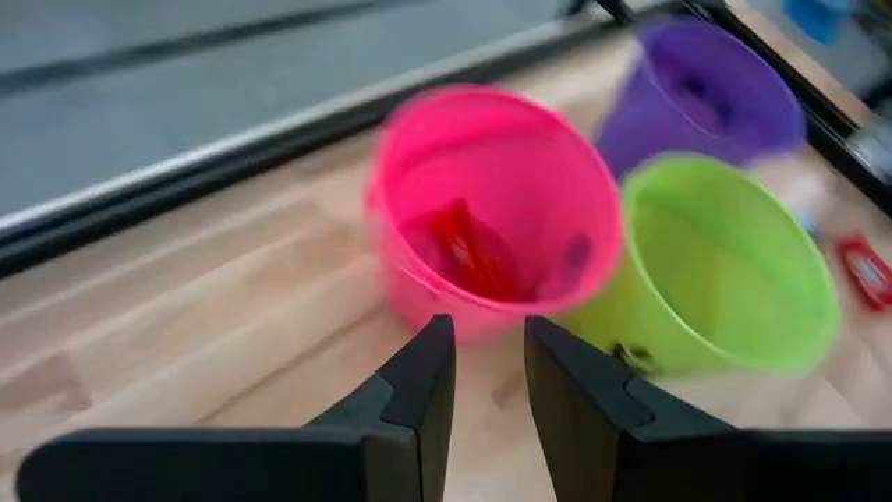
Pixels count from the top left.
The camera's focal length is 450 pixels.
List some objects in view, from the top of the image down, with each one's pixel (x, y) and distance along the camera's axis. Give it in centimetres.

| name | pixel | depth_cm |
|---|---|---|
| purple plastic cup | [694, 87] | 43.1 |
| pink plastic cup | [538, 188] | 31.9 |
| small red object | [455, 227] | 33.7 |
| lime green plastic cup | [715, 274] | 35.3 |

